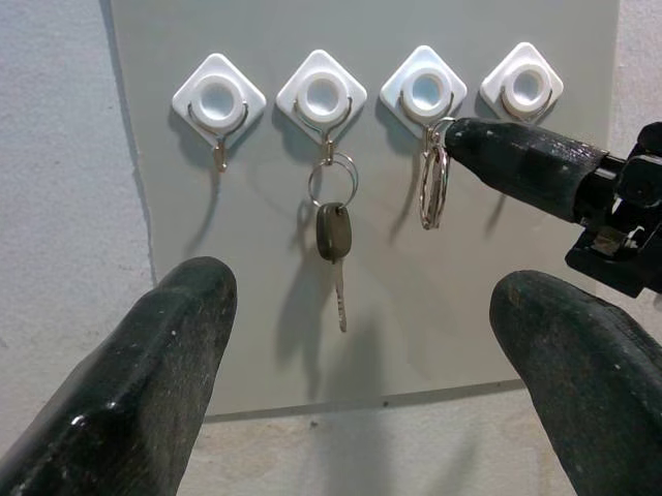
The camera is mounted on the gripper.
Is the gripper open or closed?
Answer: The gripper is open.
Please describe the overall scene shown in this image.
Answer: A grey panel against a light, rough wall holds a row of white diamond-shaped mounts with metal hooks. A key with a dark head hangs by a ring from one hook, and metal rings hang from another. Dark robotic fingers reach into view from the left and right, with one fingertip touching or nearly touching the hanging rings.
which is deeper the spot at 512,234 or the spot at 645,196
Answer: The spot at 512,234.
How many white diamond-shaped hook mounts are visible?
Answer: Four mounts.
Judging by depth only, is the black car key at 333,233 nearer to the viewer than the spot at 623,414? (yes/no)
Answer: No.
